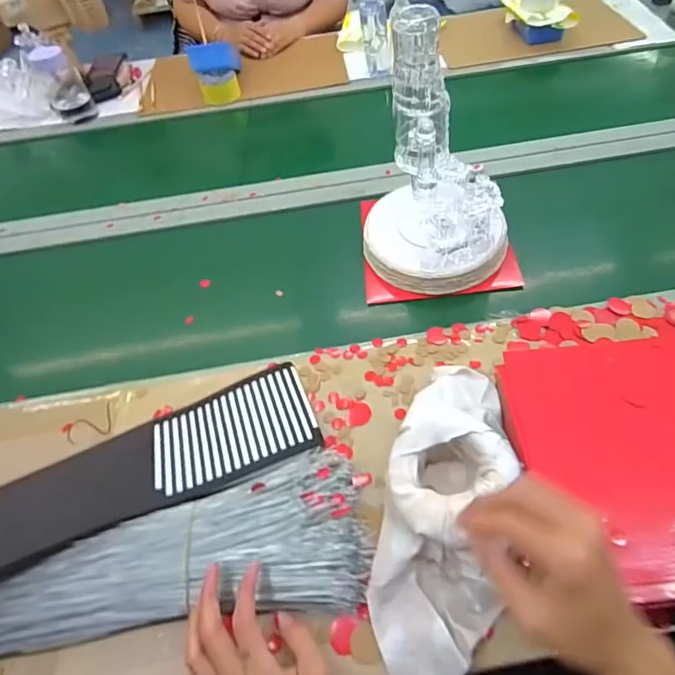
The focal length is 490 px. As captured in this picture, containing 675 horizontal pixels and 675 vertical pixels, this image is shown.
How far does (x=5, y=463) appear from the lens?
0.610 m

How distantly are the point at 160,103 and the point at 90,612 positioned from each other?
1.005m

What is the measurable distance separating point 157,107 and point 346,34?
503mm

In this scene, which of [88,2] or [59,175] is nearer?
[88,2]

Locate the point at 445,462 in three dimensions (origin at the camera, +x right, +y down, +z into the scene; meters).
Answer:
(0.117, 0.129, 0.526)

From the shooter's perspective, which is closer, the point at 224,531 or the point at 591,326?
the point at 224,531

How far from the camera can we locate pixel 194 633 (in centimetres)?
43.5

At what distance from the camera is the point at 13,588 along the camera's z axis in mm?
499

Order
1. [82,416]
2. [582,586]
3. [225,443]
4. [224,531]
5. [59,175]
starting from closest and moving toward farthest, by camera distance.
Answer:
1. [582,586]
2. [224,531]
3. [225,443]
4. [82,416]
5. [59,175]

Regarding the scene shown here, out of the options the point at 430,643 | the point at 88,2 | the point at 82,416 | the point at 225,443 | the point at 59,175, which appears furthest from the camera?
the point at 59,175

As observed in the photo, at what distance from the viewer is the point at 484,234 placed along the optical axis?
0.613 metres

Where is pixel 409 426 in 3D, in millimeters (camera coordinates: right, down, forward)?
(74, 84, 487)

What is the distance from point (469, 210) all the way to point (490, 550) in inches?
15.60

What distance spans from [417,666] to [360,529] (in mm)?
114

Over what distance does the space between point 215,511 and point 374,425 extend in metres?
0.182

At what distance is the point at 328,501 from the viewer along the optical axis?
0.500 meters

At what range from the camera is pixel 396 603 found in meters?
0.459

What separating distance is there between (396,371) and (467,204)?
22.7 cm

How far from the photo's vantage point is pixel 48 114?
1.123 metres

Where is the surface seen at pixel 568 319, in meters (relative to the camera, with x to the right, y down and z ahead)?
(0.294, -0.024, 0.587)

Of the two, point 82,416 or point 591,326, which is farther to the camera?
point 82,416

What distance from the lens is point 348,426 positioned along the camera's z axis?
0.576 m

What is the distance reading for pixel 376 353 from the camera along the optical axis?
0.621 m
